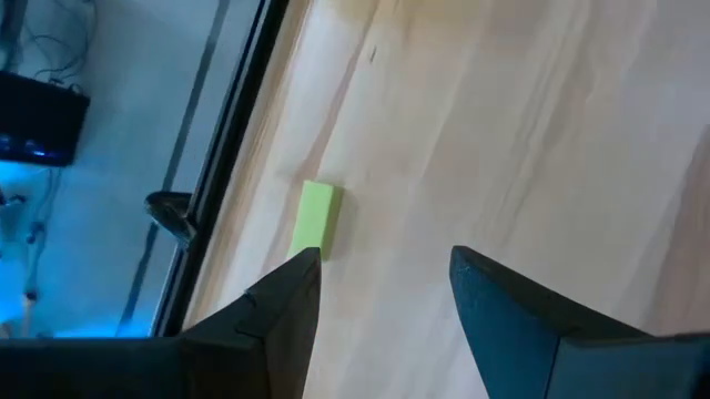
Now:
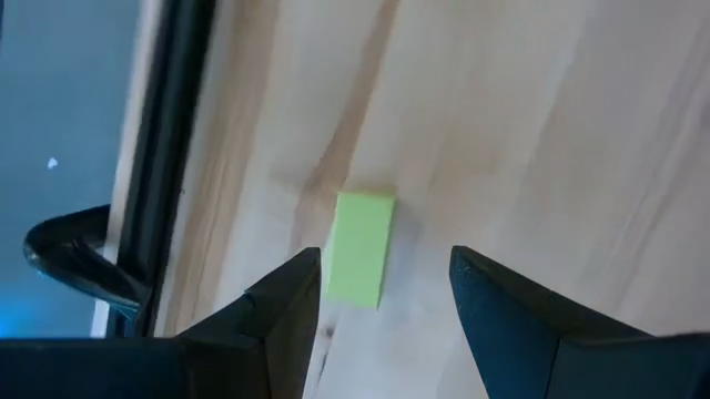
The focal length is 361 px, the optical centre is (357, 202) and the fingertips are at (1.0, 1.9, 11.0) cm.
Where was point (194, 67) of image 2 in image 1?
[245, 107]
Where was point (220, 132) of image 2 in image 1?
[253, 148]
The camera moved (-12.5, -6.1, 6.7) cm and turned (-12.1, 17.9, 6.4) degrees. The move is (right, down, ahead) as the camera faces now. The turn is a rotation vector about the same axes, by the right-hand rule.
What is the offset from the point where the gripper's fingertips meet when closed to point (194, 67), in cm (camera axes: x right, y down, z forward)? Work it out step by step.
Match in image 1: (245, 107)
Lens distortion: small
With the camera's turn undone = (245, 107) rotated by (12.1, -17.9, -6.4) degrees = (66, 17)
Shift in x = 66 - 194 = -128 px
Pixels from centre = 66 - 357 = -291 px
Depth = (focal length * move right - pixels from centre * move ahead) / shift = (361 * (-12.5) - (-291) * 6.7) / (-128) = (-4512.5 - (-1949.7)) / (-128) = -2562.8 / (-128) = 20.0 cm
Right of the camera = (x - centre x) * depth / focal length = (194 - 357) * 20.0 / 361 = -9.0 cm
Down from the camera = (y - centre y) * depth / focal length = (67 - 202) * 20.0 / 361 = -7.5 cm
Offset = (right, down, depth) - fingertips = (-9.0, -7.5, 20.0) - (1.0, 1.9, 11.0) = (-10.0, -9.4, 9.0) cm
Between the fingers? no
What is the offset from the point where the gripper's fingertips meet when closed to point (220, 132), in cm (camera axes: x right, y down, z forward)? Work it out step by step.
Match in image 1: (253, 148)
Lens distortion: small
With the camera's turn undone = (253, 148) rotated by (12.1, -17.9, -6.4) degrees = (90, 72)
Shift in x = 90 - 220 = -130 px
Pixels from centre = 90 - 357 = -267 px
Depth = (focal length * move right - pixels from centre * move ahead) / shift = (361 * (-12.5) - (-267) * 6.7) / (-130) = (-4512.5 - (-1788.9)) / (-130) = -2723.6 / (-130) = 21.0 cm
Right of the camera = (x - centre x) * depth / focal length = (220 - 357) * 21.0 / 361 = -8.0 cm
Down from the camera = (y - centre y) * depth / focal length = (132 - 202) * 21.0 / 361 = -4.1 cm
Offset = (right, down, depth) - fingertips = (-8.0, -4.1, 21.0) - (1.0, 1.9, 11.0) = (-9.0, -6.0, 10.0) cm
Between the fingers? no
